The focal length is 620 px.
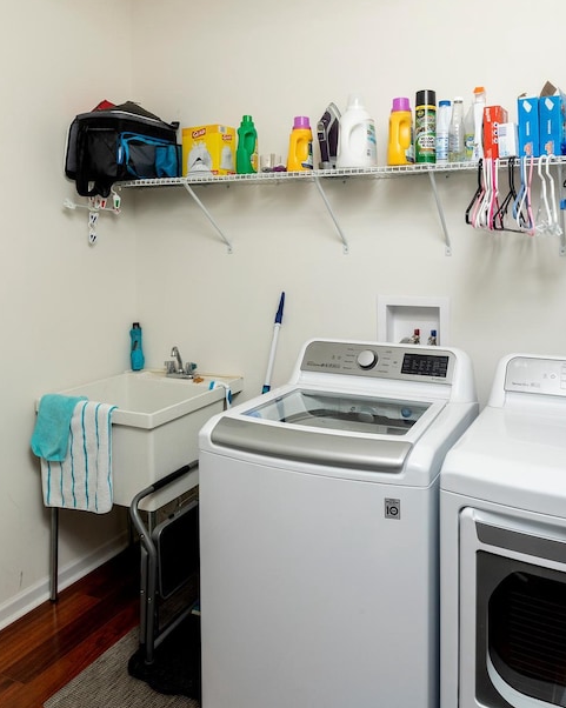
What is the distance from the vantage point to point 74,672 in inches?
82.9

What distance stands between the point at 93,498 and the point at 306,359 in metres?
0.93

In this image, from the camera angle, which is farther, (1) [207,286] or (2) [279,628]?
(1) [207,286]

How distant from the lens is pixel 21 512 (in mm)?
2434

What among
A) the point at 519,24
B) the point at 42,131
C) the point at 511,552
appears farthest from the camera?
the point at 42,131

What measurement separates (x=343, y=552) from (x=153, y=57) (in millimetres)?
2295

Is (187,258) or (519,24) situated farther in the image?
(187,258)

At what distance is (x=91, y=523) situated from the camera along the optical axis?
108 inches

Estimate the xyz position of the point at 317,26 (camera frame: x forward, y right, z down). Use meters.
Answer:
(2.38, 0.13, -1.24)

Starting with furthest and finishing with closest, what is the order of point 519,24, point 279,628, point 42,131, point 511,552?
point 42,131
point 519,24
point 279,628
point 511,552

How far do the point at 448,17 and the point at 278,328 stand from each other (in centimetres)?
128

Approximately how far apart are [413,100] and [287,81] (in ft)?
1.70

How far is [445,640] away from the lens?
1.45 m

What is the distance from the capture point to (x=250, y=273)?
2.62 meters

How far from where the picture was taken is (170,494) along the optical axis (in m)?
2.26

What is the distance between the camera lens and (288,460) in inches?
60.7

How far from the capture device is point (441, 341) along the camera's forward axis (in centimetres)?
226

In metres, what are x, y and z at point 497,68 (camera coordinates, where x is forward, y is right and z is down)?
(2.08, 0.72, -0.96)

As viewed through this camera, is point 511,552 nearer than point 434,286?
Yes

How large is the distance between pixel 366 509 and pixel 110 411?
3.71ft

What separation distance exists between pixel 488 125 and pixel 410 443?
1036mm

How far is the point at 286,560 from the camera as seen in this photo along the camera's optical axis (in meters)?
1.56

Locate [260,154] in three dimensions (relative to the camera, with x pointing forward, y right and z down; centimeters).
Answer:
(253, -9, -80)
